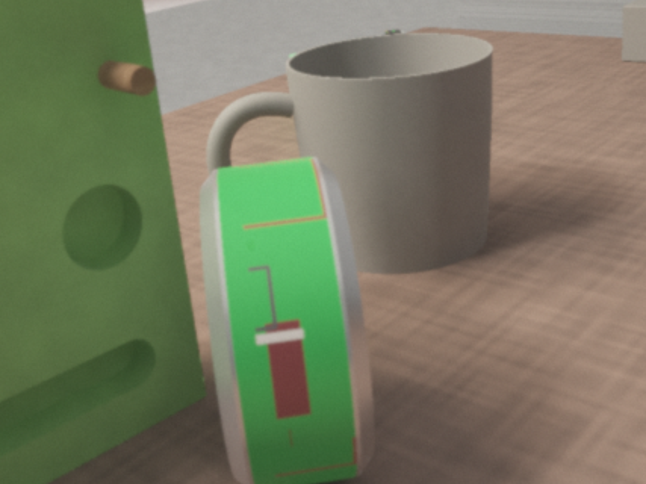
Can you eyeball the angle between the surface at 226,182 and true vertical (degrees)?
~86 degrees
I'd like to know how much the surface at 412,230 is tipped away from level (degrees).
~86 degrees
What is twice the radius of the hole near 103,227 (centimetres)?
~2.5 cm
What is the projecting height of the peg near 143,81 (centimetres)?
~1.7 cm
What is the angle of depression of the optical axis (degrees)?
~24 degrees
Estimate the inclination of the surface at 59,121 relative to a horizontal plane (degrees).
~90 degrees
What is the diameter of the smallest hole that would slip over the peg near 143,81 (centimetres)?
~0.8 cm
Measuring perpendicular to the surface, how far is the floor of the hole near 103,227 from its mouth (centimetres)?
~1.0 cm
